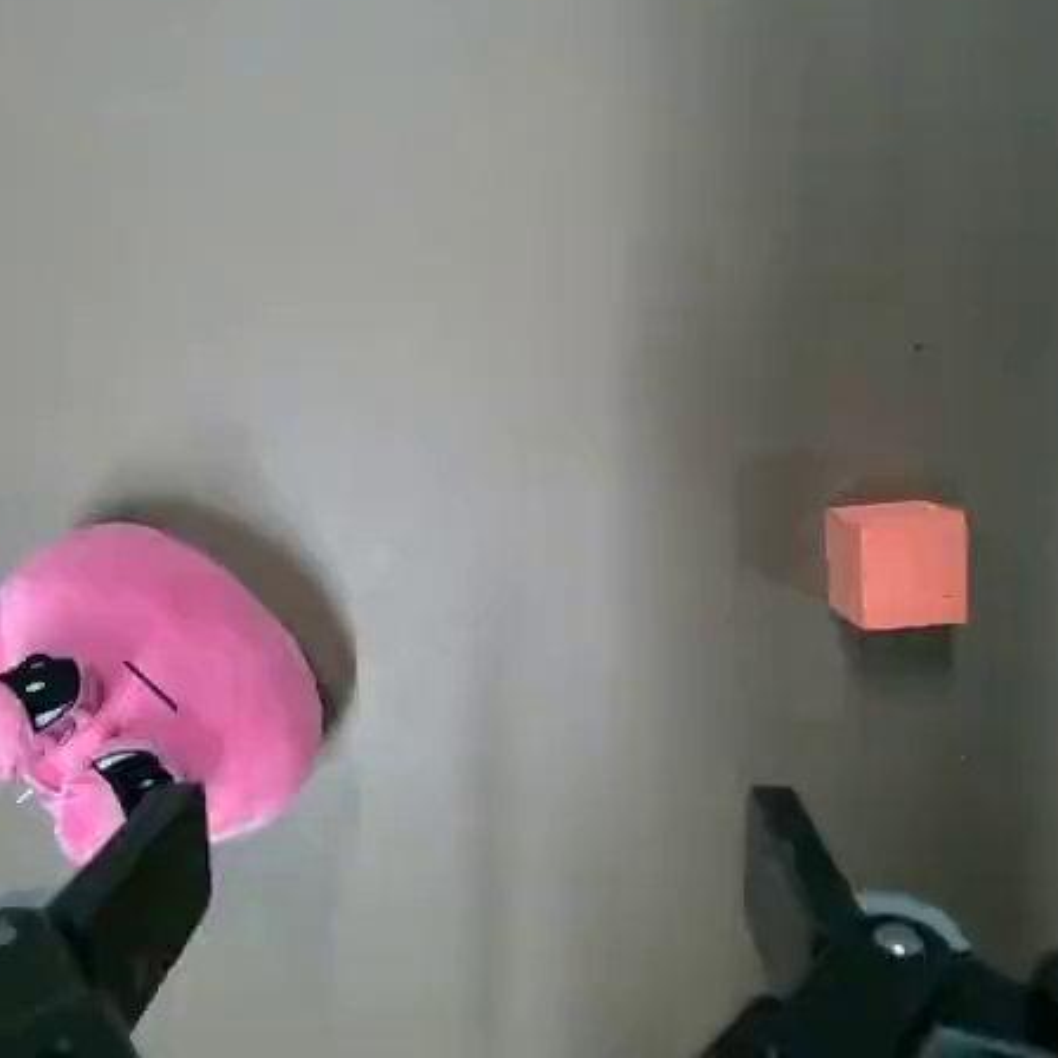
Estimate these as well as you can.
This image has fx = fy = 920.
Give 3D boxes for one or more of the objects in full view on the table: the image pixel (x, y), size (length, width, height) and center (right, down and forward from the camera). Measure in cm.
1. orange cube: [891, 565], [6.9, 6.7, 6.2], [20.8, 1.7, 53.6] cm

